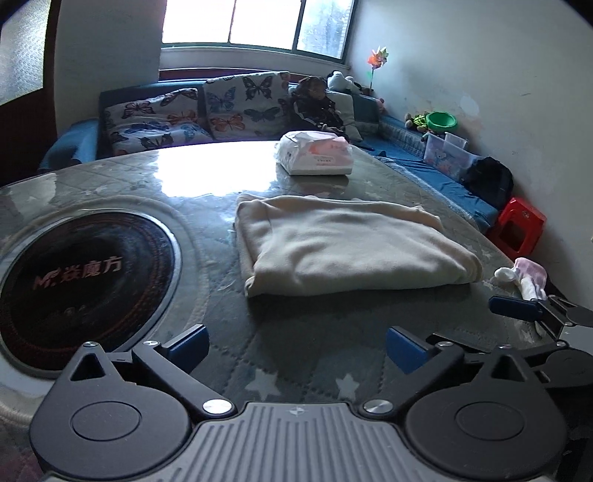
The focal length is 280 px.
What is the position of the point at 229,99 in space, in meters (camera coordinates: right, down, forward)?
(-0.451, -1.057, 1.551)

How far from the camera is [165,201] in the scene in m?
0.34

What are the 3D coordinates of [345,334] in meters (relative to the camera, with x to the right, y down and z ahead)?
(0.039, 0.061, 0.222)

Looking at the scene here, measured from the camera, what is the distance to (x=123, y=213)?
303 millimetres

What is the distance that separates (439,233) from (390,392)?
0.31 meters

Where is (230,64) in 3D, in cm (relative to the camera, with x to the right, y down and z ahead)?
(-63.3, -182.9, 204.0)

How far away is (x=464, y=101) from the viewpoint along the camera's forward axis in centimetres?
165.0

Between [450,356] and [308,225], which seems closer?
[450,356]

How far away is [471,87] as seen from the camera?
154.2cm

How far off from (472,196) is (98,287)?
6.494ft

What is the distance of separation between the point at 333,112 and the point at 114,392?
209.0 centimetres

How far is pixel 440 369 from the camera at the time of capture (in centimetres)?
7.3

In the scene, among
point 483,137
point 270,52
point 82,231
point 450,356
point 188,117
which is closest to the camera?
point 450,356

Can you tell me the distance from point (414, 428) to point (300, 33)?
327.7 centimetres

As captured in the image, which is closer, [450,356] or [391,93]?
[450,356]

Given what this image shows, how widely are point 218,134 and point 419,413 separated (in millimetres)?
1839

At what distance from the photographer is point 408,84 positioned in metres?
2.06

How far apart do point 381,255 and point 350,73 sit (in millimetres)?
3223

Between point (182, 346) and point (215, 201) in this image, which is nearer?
point (182, 346)

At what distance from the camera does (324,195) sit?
41.2cm

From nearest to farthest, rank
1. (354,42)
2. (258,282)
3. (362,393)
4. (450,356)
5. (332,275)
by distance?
(450,356)
(362,393)
(258,282)
(332,275)
(354,42)

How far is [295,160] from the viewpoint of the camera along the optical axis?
0.43m

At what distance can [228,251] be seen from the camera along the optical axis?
278 millimetres
